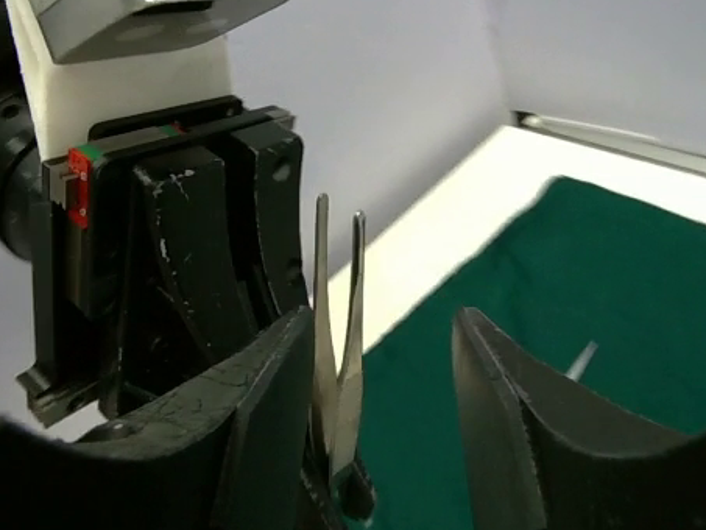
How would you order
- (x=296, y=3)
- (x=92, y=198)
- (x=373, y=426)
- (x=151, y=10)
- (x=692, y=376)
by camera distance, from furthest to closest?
(x=296, y=3), (x=373, y=426), (x=692, y=376), (x=92, y=198), (x=151, y=10)

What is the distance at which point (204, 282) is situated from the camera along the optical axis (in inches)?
6.38

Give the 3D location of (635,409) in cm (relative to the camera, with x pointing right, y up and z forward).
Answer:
(22.2, -11.4, 47.7)

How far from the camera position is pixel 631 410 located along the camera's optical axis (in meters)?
0.477

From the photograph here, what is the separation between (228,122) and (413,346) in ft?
1.515

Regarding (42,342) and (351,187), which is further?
(351,187)

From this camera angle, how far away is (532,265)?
621 millimetres

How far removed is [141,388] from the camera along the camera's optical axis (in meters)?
0.190

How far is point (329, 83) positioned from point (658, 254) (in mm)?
386

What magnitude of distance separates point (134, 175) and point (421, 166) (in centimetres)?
68.5

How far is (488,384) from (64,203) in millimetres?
109

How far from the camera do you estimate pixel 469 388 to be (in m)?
0.109

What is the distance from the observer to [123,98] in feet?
0.507

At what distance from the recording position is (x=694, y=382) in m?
0.472

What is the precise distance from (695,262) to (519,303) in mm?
165

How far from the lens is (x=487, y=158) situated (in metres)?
0.783

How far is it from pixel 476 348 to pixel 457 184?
26.59 inches

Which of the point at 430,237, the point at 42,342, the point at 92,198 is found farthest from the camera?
the point at 430,237

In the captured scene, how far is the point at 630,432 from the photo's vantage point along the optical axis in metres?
0.071

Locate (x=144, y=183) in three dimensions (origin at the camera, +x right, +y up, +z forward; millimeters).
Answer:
(-49, 19, 144)

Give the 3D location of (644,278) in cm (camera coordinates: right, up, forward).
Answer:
(27.2, -1.2, 55.9)

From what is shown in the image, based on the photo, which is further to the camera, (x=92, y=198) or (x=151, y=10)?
(x=92, y=198)

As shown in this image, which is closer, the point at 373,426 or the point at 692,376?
the point at 692,376
